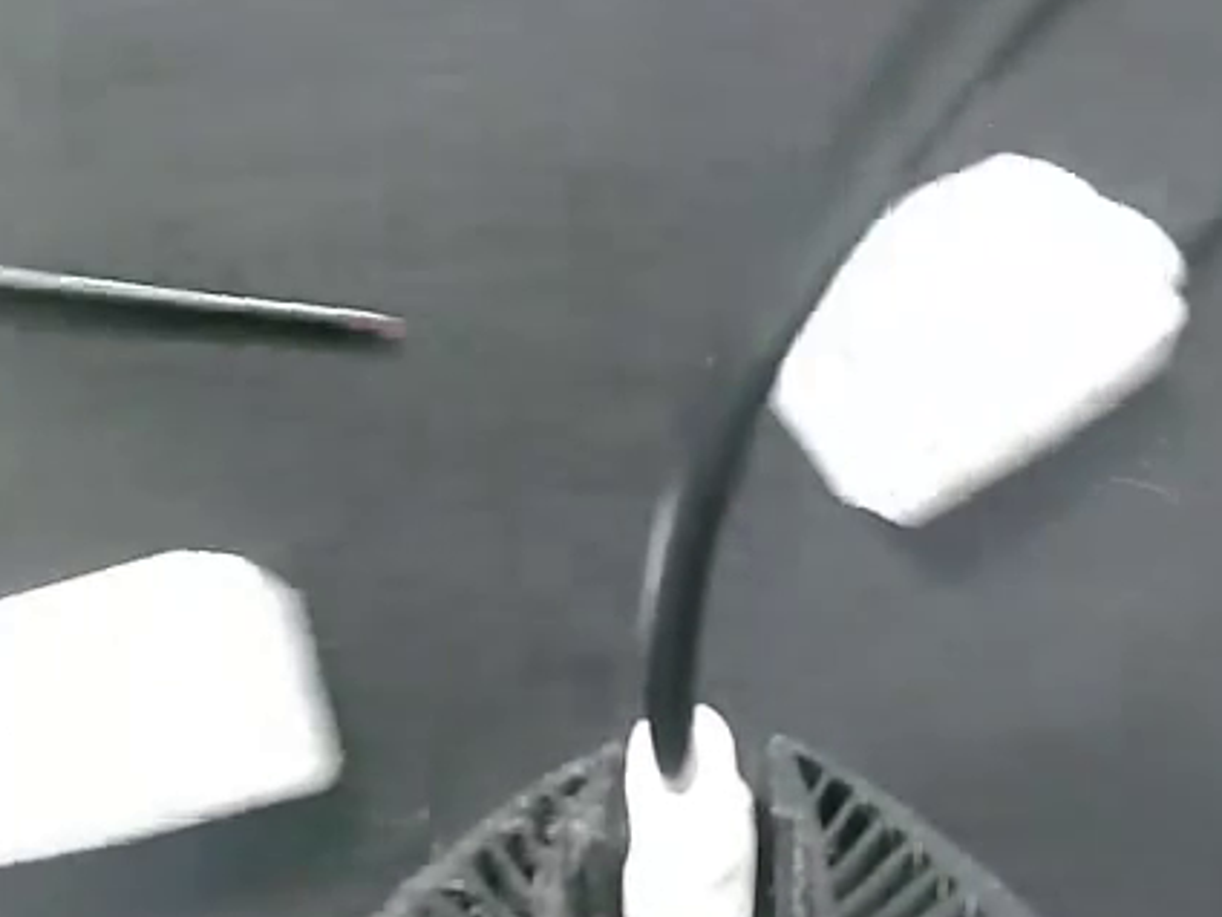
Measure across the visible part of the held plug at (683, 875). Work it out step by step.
Actual size ≈ 1.2 cm
Edges: (623, 875), (753, 875)
Size in pixels = 753 - 623 = 130 px
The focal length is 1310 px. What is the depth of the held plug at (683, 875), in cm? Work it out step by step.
Depth = focal length · actual size / size in pixels = 1310 · 1.2 / 130 = 12.1 cm
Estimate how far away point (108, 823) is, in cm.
15.6
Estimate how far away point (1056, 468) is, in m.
0.190
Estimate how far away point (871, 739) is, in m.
0.179
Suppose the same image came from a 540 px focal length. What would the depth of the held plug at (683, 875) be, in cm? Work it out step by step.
Depth = focal length · actual size / size in pixels = 540 · 1.2 / 130 = 5.0 cm
